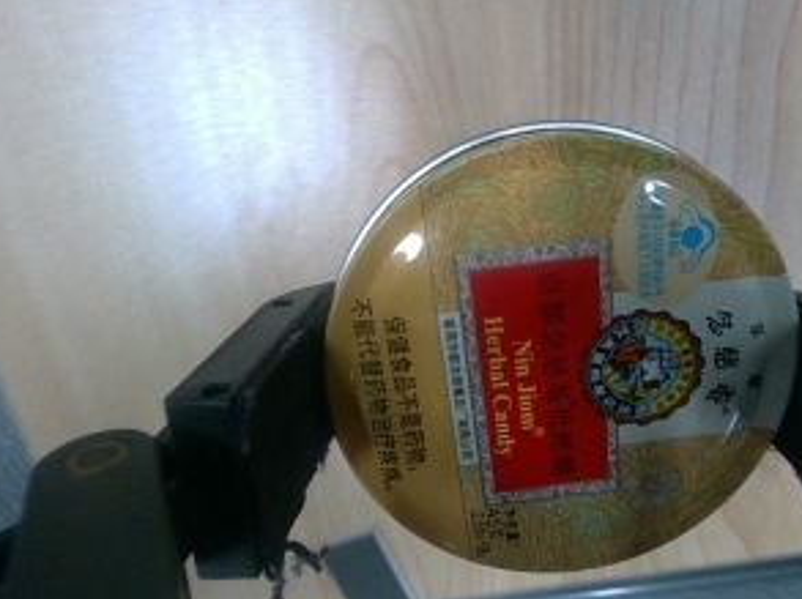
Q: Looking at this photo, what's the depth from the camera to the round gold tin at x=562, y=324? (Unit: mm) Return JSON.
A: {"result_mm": 81}
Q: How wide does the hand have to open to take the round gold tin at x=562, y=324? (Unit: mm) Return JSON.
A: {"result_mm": 67}
